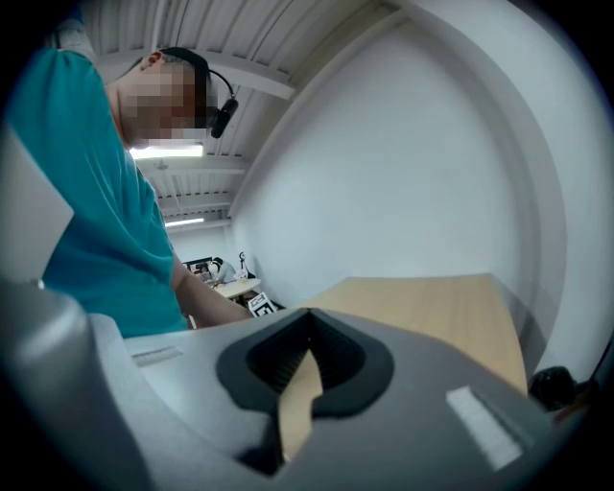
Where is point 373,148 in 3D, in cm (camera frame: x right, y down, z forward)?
(43.7, -63.1, 81.5)

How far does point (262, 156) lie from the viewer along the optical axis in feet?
6.559

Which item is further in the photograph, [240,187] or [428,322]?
[240,187]

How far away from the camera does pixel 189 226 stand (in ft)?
12.630

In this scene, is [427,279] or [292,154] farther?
[292,154]

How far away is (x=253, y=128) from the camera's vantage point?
1797 mm

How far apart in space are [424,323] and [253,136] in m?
2.823

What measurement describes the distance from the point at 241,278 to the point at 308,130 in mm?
1963

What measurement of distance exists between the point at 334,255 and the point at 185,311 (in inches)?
43.84

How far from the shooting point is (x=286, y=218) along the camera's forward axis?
5.824 ft

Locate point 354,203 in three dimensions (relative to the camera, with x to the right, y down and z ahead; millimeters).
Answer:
(344, -290, 1024)

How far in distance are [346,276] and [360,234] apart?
390 millimetres

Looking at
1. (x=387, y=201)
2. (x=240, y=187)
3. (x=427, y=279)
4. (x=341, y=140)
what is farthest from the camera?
(x=240, y=187)

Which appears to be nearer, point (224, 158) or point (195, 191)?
point (224, 158)

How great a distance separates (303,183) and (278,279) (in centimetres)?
152.7

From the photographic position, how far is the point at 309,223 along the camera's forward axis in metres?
1.457

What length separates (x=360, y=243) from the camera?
1044mm

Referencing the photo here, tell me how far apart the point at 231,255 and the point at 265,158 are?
12.261ft

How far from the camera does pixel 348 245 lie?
1.129 meters

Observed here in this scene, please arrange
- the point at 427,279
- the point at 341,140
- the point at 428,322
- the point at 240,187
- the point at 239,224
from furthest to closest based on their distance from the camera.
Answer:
the point at 239,224
the point at 240,187
the point at 341,140
the point at 427,279
the point at 428,322

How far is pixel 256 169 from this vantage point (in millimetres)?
2291

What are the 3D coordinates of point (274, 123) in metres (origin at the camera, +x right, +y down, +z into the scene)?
(-0.403, -1.463, 1.451)

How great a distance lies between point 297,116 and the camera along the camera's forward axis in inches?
50.65
